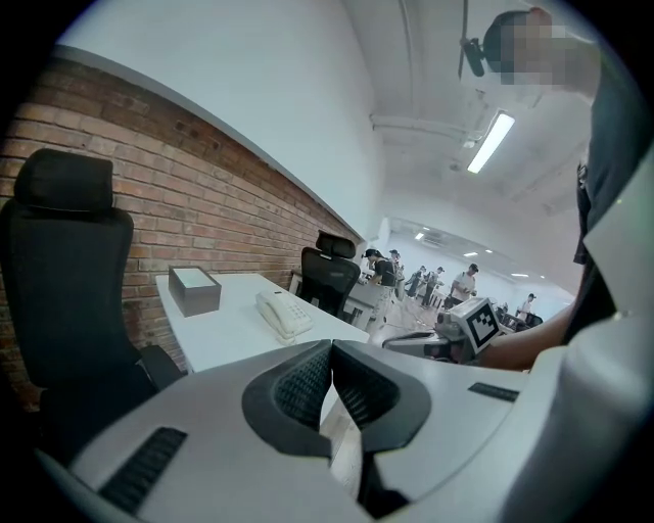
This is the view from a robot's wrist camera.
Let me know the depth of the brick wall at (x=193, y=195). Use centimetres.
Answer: 53.3 cm
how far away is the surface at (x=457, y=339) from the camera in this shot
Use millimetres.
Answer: 183 mm
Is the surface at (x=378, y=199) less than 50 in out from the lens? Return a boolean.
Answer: False
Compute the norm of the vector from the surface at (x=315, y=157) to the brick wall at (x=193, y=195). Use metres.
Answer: 0.824 m
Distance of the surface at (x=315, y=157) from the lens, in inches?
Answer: 38.9 in
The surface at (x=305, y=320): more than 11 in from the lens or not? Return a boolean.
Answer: True
